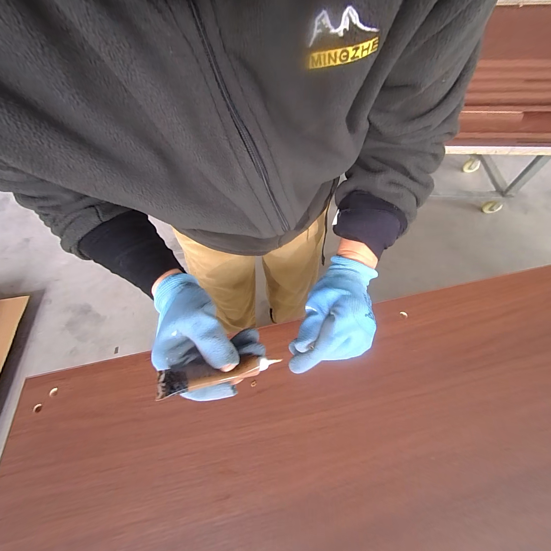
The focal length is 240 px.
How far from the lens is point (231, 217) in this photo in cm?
24.5

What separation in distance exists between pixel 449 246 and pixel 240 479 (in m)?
1.833

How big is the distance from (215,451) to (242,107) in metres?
0.373

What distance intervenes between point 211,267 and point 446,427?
50.4 centimetres

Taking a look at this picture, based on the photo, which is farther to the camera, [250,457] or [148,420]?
[148,420]

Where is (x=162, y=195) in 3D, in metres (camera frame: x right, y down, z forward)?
(-0.095, -0.067, 0.203)

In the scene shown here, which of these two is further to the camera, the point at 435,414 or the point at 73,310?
the point at 73,310

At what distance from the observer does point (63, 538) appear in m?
0.262

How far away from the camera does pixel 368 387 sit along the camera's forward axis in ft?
1.101

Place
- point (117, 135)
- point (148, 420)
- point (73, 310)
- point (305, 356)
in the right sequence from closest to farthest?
point (117, 135), point (305, 356), point (148, 420), point (73, 310)

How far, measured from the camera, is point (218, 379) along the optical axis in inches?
7.69

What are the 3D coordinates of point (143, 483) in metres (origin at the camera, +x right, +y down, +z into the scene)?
(-0.158, 0.248, 0.287)

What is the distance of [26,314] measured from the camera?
1.323m

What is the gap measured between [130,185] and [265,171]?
109 millimetres

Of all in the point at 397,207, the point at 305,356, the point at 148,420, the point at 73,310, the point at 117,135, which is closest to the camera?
the point at 117,135

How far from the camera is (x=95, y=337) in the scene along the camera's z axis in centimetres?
128.4

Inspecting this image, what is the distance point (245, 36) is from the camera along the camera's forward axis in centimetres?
15.8

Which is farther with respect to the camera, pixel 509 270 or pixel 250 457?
pixel 509 270

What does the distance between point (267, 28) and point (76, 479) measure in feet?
1.584

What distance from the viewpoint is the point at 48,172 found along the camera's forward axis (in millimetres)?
164

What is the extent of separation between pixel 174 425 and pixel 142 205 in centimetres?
28.9

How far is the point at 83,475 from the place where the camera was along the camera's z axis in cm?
29.1

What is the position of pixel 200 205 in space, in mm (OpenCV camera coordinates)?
(-70, -65, 224)
